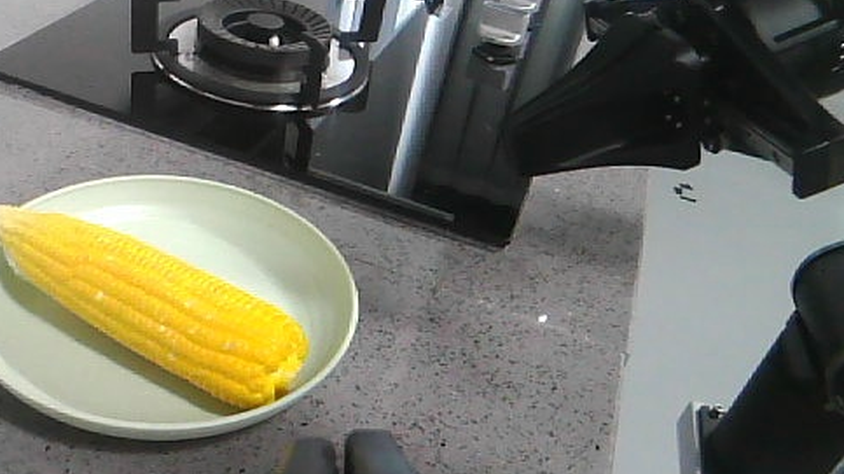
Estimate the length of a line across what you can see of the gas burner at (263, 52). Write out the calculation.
True size ~ 15.2 cm
Edge pixels: (166, 35), (367, 71)
Apparent size = sqrt((367 - 166)**2 + (71 - 35)**2) = 204 px
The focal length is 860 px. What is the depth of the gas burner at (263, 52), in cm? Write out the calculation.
Distance from the camera = focal length * true size / apparent size = 860 * 15.2 / 204 = 64.1 cm
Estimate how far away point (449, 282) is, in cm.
49.0
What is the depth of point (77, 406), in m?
0.370
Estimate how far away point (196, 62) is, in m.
0.611
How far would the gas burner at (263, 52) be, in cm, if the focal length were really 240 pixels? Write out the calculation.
Distance from the camera = focal length * true size / apparent size = 240 * 15.2 / 204 = 17.9 cm
